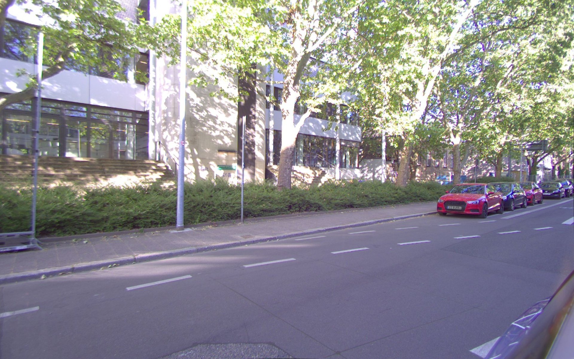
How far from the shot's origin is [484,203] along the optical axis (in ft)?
39.2

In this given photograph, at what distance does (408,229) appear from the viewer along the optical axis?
8924 millimetres

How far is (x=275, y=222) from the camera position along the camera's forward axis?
9.34 metres

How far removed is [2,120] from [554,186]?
45.8m

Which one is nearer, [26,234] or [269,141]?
[26,234]

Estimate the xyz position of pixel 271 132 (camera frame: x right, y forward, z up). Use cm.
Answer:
(-84, 2146, 306)

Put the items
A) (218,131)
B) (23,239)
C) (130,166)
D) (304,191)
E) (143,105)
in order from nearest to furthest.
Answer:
(23,239)
(304,191)
(130,166)
(218,131)
(143,105)

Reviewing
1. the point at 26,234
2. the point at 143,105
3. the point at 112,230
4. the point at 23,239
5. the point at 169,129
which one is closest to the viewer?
the point at 23,239

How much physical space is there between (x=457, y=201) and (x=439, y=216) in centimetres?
95

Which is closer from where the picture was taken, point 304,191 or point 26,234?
point 26,234

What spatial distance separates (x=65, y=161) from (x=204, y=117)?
22.9ft

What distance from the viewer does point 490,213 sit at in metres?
13.5

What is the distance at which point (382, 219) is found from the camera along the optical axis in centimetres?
1100

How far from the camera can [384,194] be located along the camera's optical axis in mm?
15197

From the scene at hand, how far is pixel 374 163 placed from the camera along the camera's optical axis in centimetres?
4370

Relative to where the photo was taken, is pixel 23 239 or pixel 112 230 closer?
pixel 23 239

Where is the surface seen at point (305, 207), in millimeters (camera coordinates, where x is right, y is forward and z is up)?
(901, 11653, -1175)

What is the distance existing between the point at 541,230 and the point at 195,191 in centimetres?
1051

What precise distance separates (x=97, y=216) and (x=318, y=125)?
25.1m

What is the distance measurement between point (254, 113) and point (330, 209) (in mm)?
9740

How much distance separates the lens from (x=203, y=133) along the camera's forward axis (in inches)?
673

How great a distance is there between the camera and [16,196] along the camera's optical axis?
6.91 m

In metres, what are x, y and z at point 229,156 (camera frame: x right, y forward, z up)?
(-3.29, 18.18, 1.16)
